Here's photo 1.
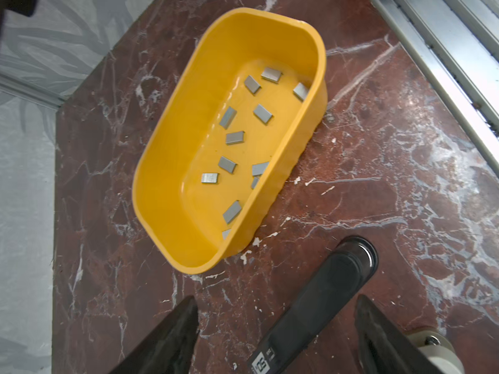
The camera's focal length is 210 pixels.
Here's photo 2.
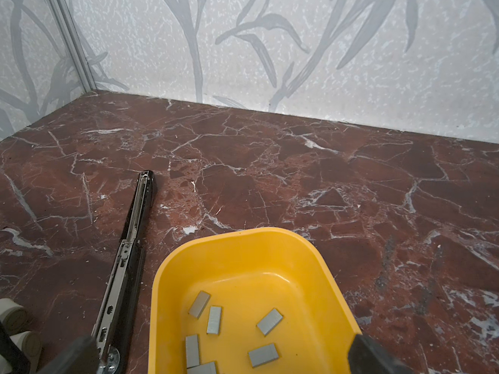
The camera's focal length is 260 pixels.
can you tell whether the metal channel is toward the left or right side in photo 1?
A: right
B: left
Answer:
A: right
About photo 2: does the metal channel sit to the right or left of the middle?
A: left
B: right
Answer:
A: left
